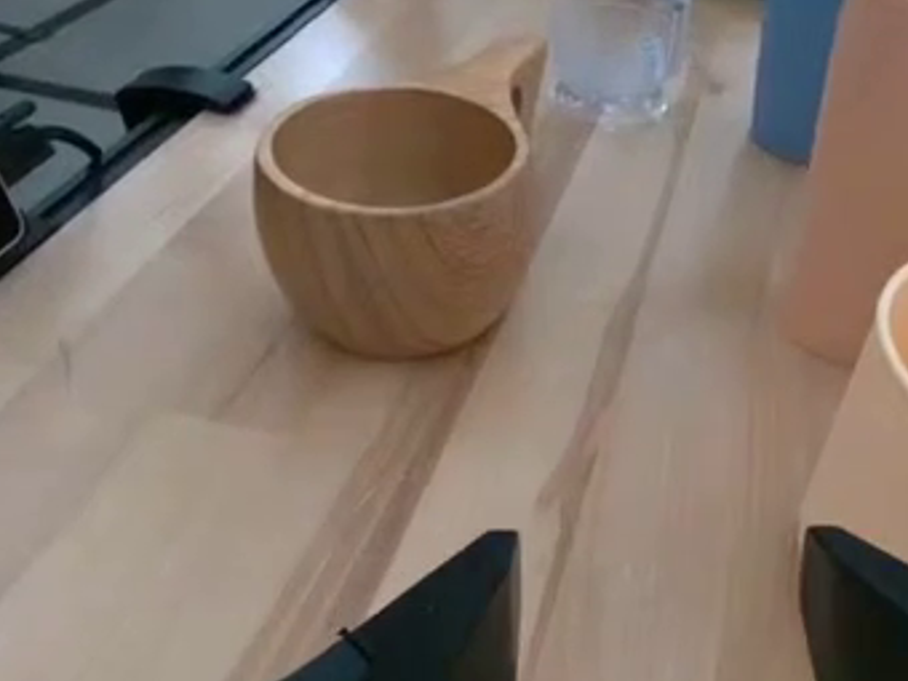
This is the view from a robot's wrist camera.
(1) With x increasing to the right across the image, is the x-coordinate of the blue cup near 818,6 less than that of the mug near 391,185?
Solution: no
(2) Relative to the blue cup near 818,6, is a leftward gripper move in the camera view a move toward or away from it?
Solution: away from
